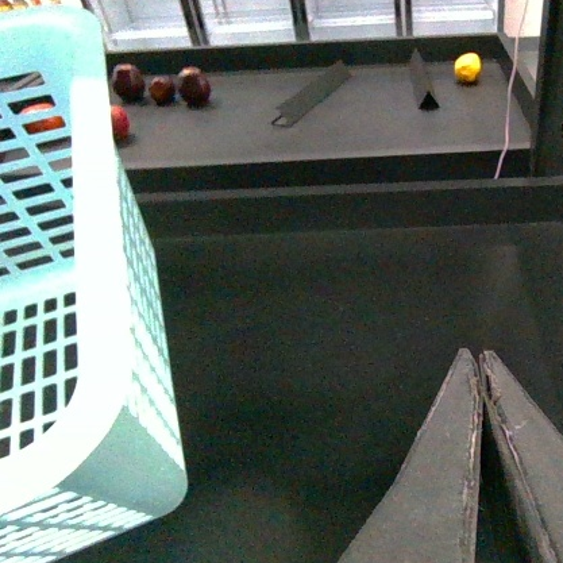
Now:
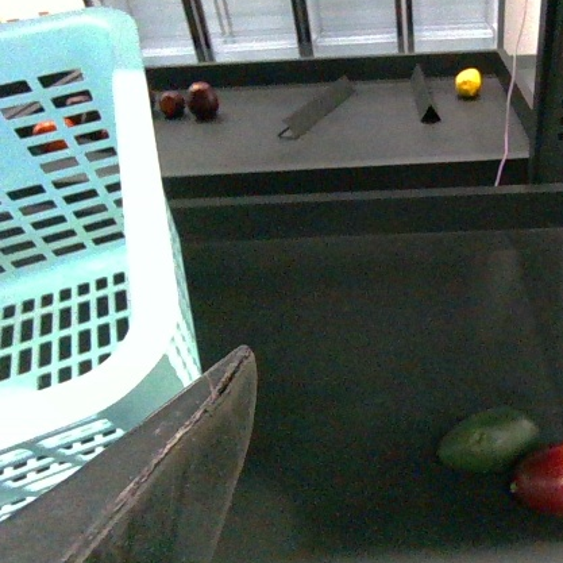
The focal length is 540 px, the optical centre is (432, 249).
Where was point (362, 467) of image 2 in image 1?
[356, 480]
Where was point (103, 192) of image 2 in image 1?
[69, 203]
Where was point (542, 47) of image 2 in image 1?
[545, 33]
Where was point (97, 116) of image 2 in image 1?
[61, 123]
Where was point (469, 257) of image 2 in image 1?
[467, 253]
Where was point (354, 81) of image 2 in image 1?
[350, 66]
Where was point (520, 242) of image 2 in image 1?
[521, 237]
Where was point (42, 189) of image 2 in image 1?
[3, 200]
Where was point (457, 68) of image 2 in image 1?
[456, 52]
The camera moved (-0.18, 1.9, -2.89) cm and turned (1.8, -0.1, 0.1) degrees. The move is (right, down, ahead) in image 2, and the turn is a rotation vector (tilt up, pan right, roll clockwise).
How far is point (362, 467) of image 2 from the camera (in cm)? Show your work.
Same point in image 1: (356, 480)
Lens distortion: small
Corrected for the turn = (356, 480) rotated by (-1.8, 0.1, -0.1) degrees = (356, 500)
Parallax in y = 500 - 467 = 33 px
Pixels from centre = 500 - 249 = 251 px
Depth = (focal length · move down - pixels from centre · move ahead) / parallax = (540 · 1.9 - 251 · (-2.89)) / 33 = (1026 - (-725.39)) / 33 = 1751.39 / 33 = 53.1 cm
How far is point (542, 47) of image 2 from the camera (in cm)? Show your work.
Same point in image 1: (545, 33)
Lens distortion: small
Corrected for the turn = (545, 33) rotated by (-1.8, 0.1, -0.1) degrees = (544, 52)
Parallax in y = 52 - 47 = 5 px, too small to triangulate
Estimated depth ≈ 79.7 cm
